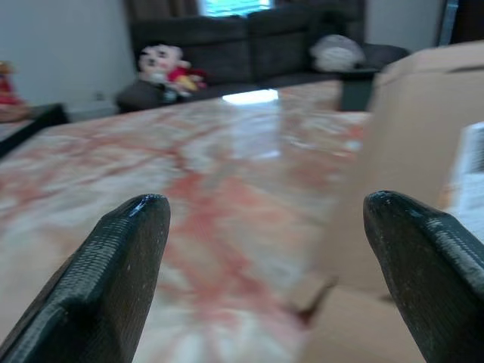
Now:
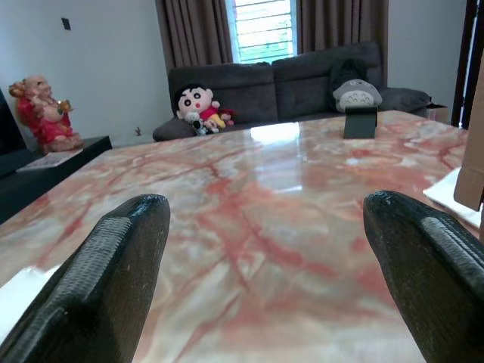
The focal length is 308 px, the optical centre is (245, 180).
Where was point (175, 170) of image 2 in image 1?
[129, 159]
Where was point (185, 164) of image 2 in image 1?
[143, 149]
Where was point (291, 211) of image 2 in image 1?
[285, 229]
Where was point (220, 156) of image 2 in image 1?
[187, 137]
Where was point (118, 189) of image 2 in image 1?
[53, 190]
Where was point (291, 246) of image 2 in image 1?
[291, 299]
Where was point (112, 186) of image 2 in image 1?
[46, 185]
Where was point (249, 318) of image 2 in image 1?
out of view
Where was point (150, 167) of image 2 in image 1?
[99, 154]
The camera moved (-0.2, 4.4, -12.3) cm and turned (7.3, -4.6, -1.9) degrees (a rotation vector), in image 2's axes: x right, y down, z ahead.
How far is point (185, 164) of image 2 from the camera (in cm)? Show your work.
Same point in image 1: (143, 149)
Lens distortion: small
With the camera's turn undone = (143, 149) rotated by (-7.3, 4.6, 1.9) degrees = (171, 186)
Disparity in y = 186 − 164 = 22 px
Pixels from centre = 186 − 180 = 6 px
Depth = (focal length × move down − pixels from centre × move ahead) ÷ disparity = (308 × 4.4 − 6 × (-12.3)) ÷ 22 = (1355.2 − (-73.8)) ÷ 22 = 1429 ÷ 22 = 65.0 cm
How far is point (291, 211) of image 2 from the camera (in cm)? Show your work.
Same point in image 1: (285, 229)
Lens distortion: small
With the camera's turn undone = (285, 229) rotated by (-7.3, 4.6, 1.9) degrees = (310, 273)
Disparity in y = 273 − 211 = 62 px
Pixels from centre = 273 − 180 = 93 px
Depth = (focal length × move down − pixels from centre × move ahead) ÷ disparity = (308 × 4.4 − 93 × (-12.3)) ÷ 62 = (1355.2 − (-1143.9)) ÷ 62 = 2499.1 ÷ 62 = 40.3 cm
